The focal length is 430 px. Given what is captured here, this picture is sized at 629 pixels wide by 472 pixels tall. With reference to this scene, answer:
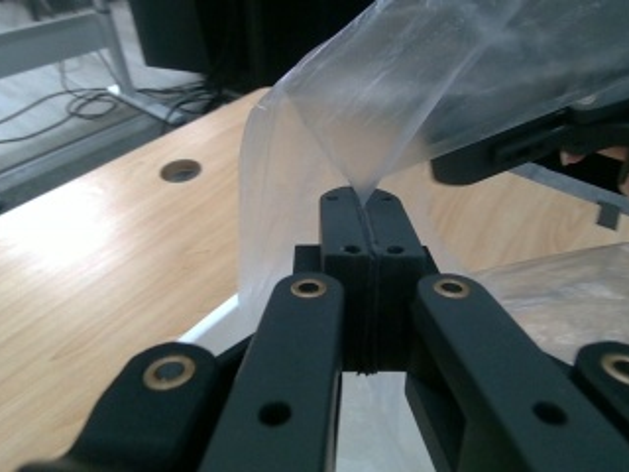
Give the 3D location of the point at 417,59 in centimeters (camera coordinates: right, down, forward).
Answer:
(3.1, -5.3, 12.7)

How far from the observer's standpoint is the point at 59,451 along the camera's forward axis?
0.29 metres

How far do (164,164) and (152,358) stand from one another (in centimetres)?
51.4

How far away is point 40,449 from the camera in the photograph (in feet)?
0.94

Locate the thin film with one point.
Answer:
[425, 89]

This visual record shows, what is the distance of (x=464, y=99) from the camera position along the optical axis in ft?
0.44

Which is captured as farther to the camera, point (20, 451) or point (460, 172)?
point (20, 451)

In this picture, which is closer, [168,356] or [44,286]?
[168,356]

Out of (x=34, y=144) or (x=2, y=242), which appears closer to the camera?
(x=2, y=242)

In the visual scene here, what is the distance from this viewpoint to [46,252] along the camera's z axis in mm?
422

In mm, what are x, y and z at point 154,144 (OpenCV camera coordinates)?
(-211, -121, 570)

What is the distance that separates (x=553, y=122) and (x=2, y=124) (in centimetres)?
227.1

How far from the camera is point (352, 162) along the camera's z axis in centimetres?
12.9

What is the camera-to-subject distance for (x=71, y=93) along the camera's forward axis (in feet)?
6.79

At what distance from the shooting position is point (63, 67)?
2.25 metres

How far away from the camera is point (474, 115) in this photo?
0.14 meters

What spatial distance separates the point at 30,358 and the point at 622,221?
58.3 centimetres

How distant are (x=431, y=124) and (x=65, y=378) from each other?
32.7 centimetres
